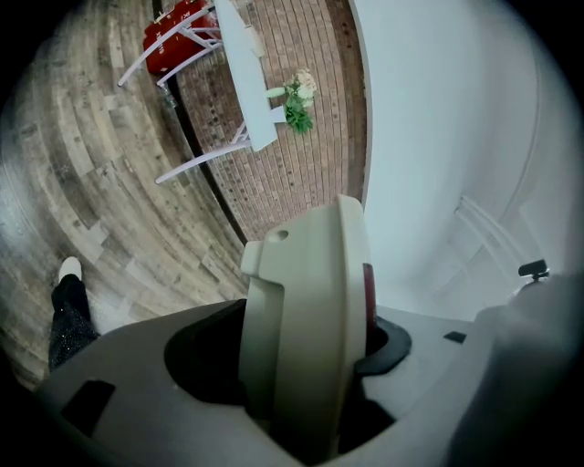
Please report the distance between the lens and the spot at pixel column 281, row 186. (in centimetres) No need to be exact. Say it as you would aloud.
one hundred twenty centimetres
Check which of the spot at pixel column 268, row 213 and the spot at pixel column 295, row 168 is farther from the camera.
the spot at pixel column 268, row 213
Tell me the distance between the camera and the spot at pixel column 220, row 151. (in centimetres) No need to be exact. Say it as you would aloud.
fifty-five centimetres
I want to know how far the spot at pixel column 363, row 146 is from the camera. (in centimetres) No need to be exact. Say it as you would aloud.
ninety-three centimetres
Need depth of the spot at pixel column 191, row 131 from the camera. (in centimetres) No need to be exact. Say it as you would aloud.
eighty-two centimetres
